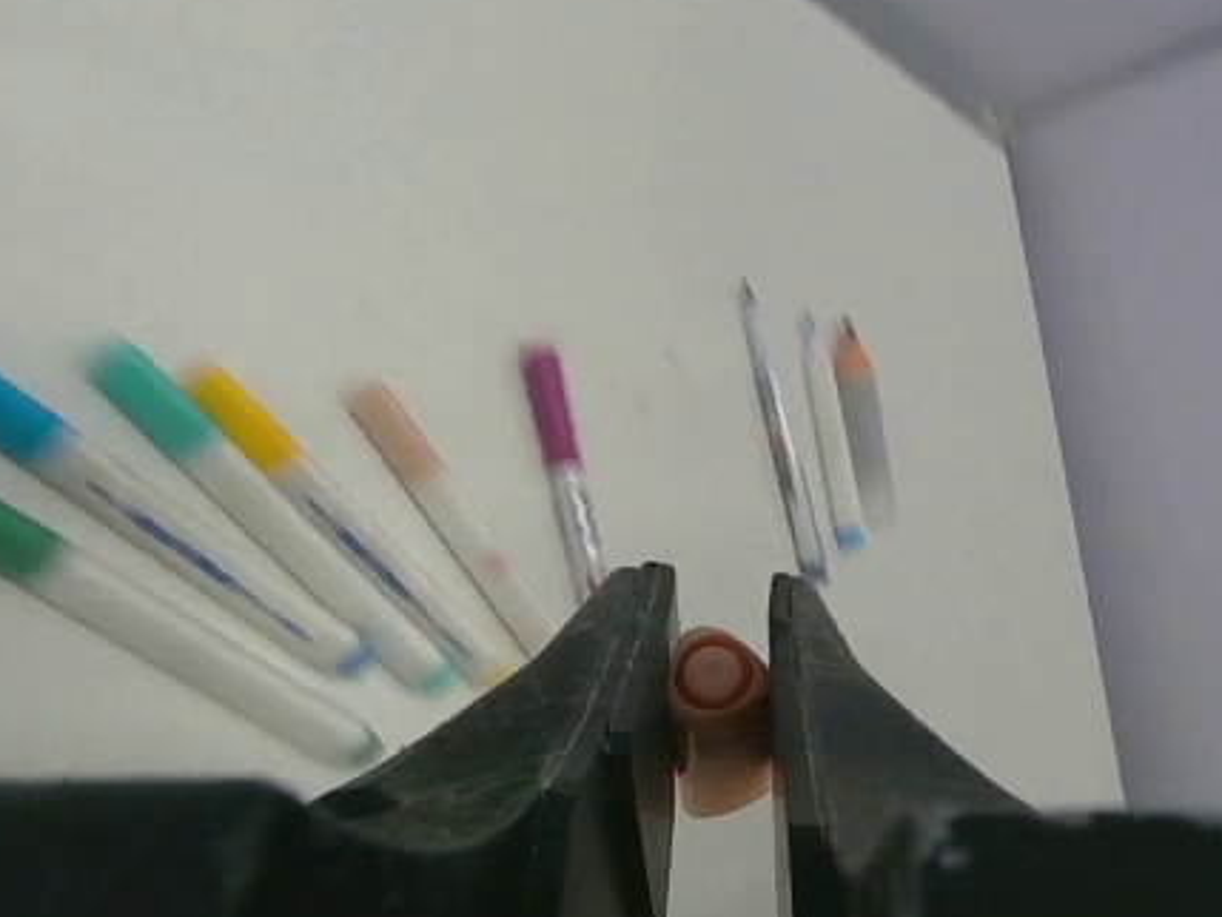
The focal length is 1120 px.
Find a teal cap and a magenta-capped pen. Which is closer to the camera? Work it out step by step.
Teal cap: at (123, 371), depth ≈ 25.8 cm
Magenta-capped pen: at (539, 360), depth ≈ 37.2 cm
Comparison: 25.8 < 37.2
Answer: teal cap
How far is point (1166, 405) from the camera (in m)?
0.824
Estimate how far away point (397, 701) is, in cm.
30.8
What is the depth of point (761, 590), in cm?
46.5
